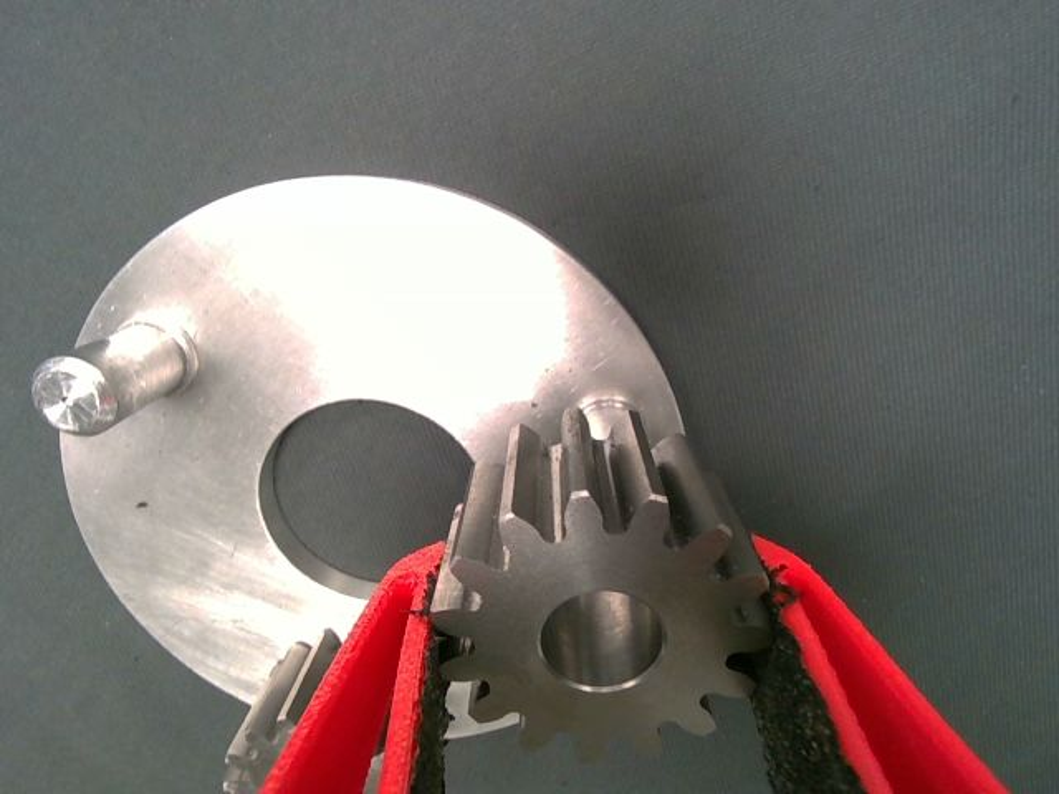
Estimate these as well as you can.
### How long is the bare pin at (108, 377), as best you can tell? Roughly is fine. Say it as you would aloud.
three centimetres

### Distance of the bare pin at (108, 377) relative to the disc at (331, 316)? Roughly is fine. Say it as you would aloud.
four centimetres

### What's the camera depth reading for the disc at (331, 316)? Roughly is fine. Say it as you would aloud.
twelve centimetres

